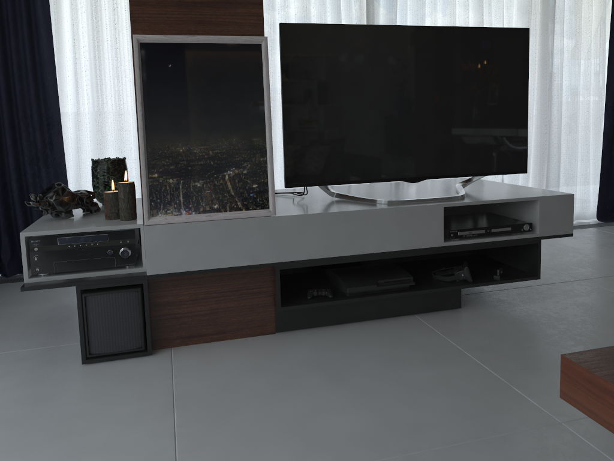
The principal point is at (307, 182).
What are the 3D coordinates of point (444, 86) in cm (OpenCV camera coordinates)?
(64, -45, 246)

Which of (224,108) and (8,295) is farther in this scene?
(8,295)

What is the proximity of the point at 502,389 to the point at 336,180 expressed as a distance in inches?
42.1

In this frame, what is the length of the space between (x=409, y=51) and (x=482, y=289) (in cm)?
125

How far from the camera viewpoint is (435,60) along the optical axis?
95.9 inches

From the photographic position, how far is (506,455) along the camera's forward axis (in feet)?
4.47

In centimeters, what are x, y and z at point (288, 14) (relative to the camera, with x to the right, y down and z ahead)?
(-13, -114, 358)

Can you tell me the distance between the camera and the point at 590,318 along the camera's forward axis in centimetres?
227

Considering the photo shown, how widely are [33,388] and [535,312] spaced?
203 cm

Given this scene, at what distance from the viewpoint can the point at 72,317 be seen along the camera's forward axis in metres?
2.48

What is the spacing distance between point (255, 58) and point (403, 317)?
1.28 meters

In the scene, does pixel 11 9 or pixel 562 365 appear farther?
pixel 11 9

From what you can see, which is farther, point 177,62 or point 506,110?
point 506,110

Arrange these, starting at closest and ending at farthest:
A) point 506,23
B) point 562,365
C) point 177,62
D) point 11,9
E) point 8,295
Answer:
point 562,365 < point 177,62 < point 8,295 < point 11,9 < point 506,23

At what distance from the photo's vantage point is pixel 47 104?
317 centimetres

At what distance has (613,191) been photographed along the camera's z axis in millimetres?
4367

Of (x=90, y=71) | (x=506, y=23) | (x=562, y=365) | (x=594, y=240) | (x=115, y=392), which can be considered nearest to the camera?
(x=562, y=365)

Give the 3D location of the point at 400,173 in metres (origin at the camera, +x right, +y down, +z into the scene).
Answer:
(0.43, -0.05, 2.45)

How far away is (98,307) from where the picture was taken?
196 centimetres

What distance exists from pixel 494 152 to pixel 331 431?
1607mm

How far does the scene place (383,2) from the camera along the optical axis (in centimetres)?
377

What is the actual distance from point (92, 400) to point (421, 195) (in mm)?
1643

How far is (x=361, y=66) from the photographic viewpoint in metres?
2.35
